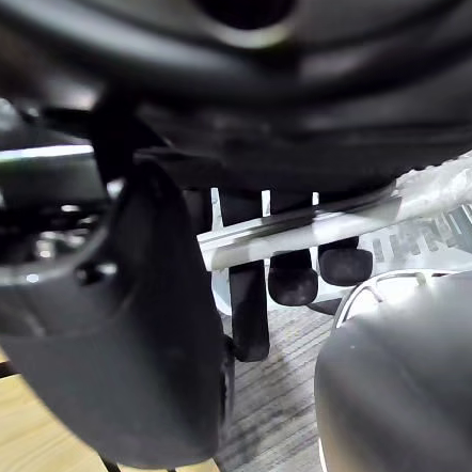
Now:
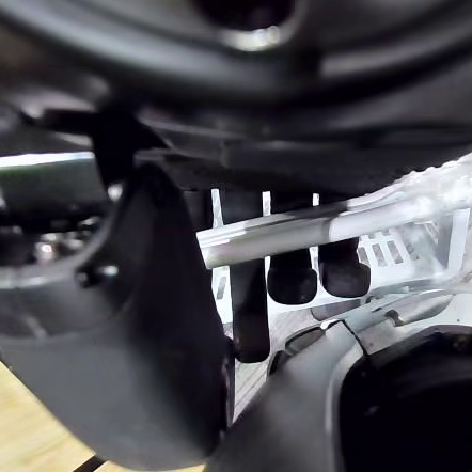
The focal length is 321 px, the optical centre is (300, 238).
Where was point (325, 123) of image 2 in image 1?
on the gripper
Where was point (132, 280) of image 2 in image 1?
on the gripper
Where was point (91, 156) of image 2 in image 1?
moved
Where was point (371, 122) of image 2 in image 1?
on the gripper
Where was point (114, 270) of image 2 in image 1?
on the gripper
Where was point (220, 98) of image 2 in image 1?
on the gripper
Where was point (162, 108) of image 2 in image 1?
on the gripper
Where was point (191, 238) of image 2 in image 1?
on the gripper
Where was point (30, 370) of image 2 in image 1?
on the gripper
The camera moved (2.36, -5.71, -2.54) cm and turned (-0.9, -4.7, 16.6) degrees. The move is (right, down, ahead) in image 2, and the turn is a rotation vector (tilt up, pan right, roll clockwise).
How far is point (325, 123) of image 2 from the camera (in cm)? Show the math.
Match in image 1: it moves with the camera, so can't triangulate
Estimated depth ≈ 4.9 cm
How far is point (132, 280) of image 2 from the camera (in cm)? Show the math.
Match in image 1: it moves with the camera, so can't triangulate
Estimated depth ≈ 4.6 cm
